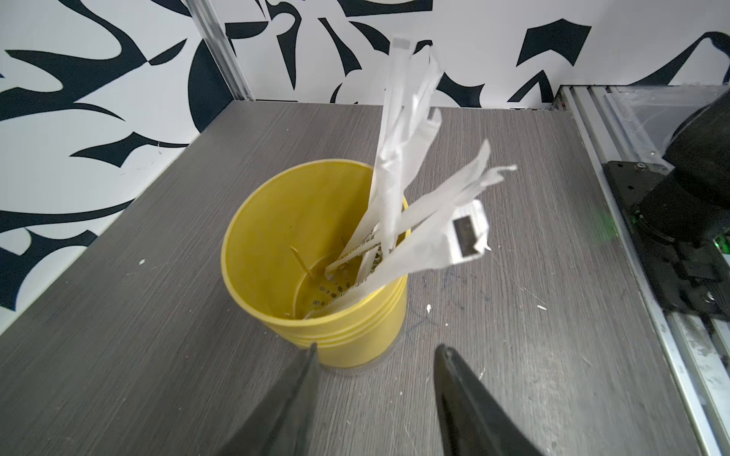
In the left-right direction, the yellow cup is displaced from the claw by 5.4cm to the left.
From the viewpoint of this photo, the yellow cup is 20.7cm away.
